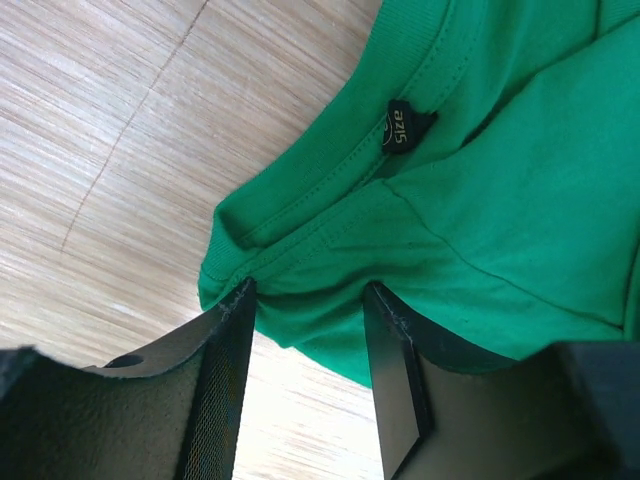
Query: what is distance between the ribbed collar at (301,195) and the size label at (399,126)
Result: That's roughly 38mm.
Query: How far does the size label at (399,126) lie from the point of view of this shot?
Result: Its depth is about 120mm.
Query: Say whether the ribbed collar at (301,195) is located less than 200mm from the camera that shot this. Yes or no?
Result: yes
